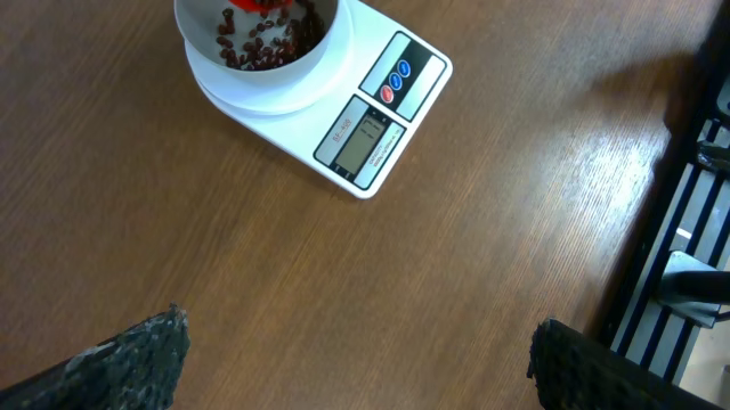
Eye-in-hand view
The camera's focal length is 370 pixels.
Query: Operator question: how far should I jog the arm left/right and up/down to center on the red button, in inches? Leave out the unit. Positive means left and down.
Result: -0.7, -0.7
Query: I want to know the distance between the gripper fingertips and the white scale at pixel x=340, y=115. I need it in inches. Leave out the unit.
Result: 9.9
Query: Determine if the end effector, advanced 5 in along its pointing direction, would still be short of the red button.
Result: Yes.
